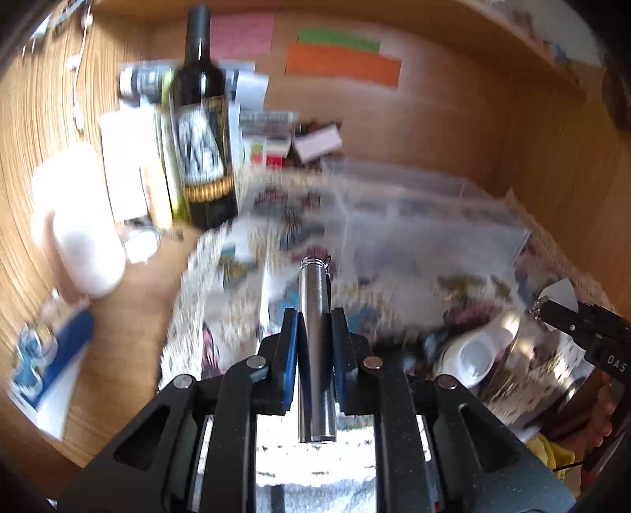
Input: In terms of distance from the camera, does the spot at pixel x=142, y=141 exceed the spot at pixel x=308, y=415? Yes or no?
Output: Yes
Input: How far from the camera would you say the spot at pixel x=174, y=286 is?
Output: 22 cm
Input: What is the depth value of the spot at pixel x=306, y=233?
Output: 29 cm
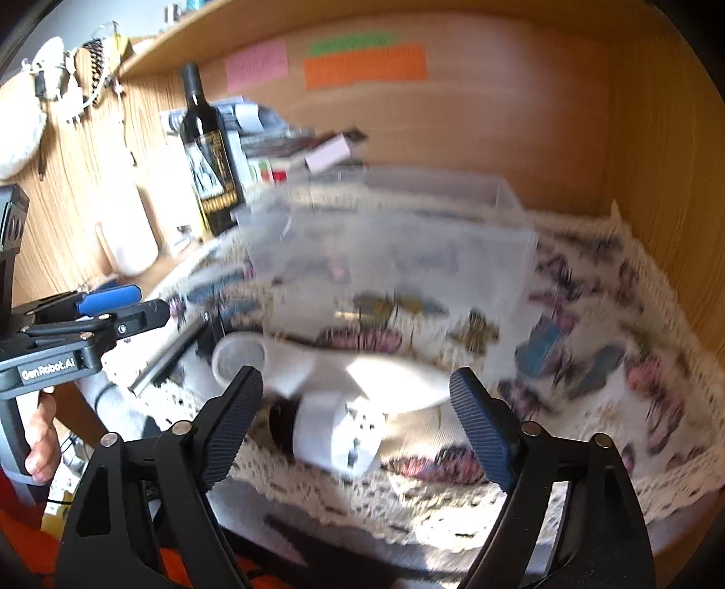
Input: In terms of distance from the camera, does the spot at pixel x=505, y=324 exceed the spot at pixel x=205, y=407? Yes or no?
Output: Yes
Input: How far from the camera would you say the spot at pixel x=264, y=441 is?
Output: 14 cm
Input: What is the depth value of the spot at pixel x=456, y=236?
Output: 18 cm
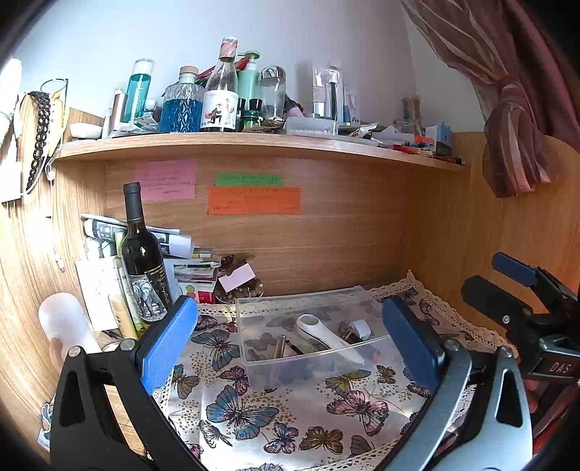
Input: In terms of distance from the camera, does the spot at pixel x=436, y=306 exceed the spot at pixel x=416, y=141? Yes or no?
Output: Yes
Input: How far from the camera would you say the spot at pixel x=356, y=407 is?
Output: 24 cm
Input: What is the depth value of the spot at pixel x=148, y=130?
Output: 24 cm
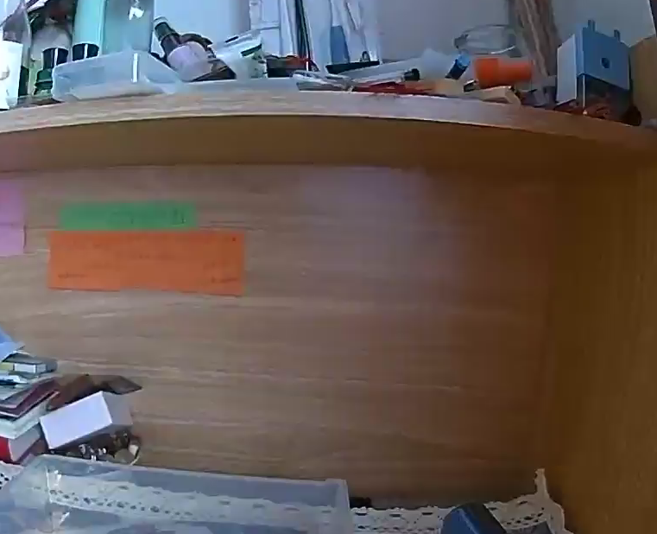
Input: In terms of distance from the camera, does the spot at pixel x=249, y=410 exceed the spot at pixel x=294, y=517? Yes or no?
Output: Yes
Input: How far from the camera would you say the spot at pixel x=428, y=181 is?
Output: 52 cm
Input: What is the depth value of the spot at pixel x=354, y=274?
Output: 52 cm
